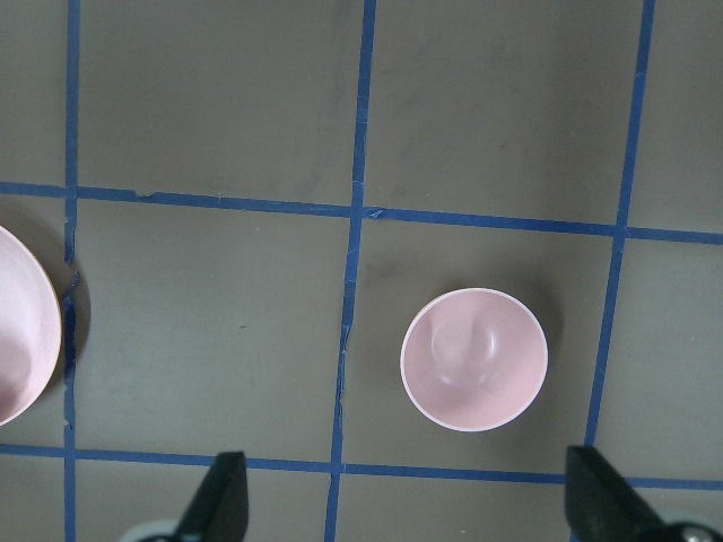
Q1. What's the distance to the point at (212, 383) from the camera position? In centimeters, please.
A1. 47.3 centimeters, roughly.

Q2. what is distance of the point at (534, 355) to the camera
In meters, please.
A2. That's 0.433 meters.

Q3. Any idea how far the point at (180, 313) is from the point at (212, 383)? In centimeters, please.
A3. Roughly 7.0 centimeters.

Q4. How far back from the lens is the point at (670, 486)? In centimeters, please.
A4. That's 50.4 centimeters.

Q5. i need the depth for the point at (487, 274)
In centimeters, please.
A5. Roughly 46.9 centimeters.

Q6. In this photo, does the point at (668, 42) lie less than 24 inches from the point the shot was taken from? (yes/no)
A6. yes

